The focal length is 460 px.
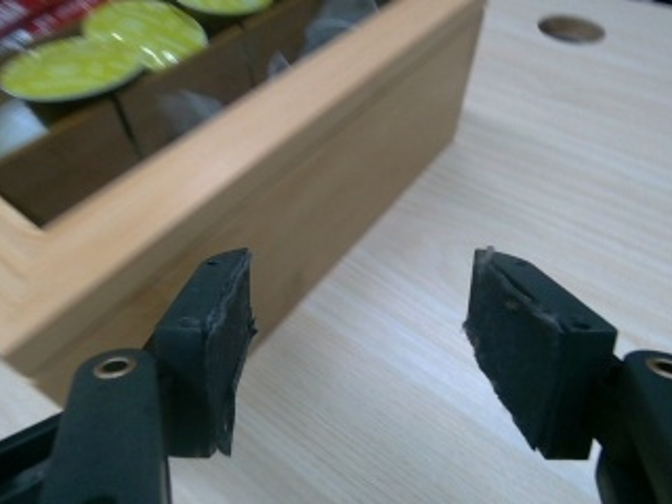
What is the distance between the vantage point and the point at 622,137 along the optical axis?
10.83 inches

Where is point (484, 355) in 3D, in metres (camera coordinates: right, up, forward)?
(0.029, -0.021, 0.092)

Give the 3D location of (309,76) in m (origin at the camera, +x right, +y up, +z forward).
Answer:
(-0.009, 0.059, 0.154)

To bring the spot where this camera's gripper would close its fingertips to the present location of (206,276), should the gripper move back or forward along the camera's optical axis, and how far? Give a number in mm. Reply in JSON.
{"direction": "back", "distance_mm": 28}

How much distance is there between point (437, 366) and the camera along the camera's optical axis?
18.1 cm

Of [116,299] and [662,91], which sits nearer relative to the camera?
[116,299]

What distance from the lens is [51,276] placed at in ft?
0.33

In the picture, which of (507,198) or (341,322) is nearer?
(341,322)

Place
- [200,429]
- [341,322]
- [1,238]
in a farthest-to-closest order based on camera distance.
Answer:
1. [341,322]
2. [1,238]
3. [200,429]

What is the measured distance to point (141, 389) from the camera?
0.06 m

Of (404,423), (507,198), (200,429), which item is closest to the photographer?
(200,429)

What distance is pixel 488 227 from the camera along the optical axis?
0.23 meters

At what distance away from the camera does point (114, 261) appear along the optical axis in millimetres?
102

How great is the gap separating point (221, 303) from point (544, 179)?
225 mm

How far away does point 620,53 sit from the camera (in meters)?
0.34

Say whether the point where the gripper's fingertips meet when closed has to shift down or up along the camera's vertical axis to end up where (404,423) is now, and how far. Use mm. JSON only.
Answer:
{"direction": "down", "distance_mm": 56}

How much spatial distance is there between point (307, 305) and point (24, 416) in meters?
0.12

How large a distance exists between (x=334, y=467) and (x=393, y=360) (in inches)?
1.84

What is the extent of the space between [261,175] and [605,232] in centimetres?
18.2

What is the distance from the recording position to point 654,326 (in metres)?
0.19

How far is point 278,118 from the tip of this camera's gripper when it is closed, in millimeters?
59

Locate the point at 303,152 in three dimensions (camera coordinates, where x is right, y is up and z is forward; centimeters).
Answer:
(-1.0, 3.1, 14.4)

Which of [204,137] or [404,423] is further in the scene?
[404,423]

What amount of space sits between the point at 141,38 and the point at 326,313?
5.93 inches

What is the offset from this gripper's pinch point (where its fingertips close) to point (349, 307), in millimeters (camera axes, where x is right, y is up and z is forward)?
(1, -18, 85)

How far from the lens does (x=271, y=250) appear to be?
0.16m
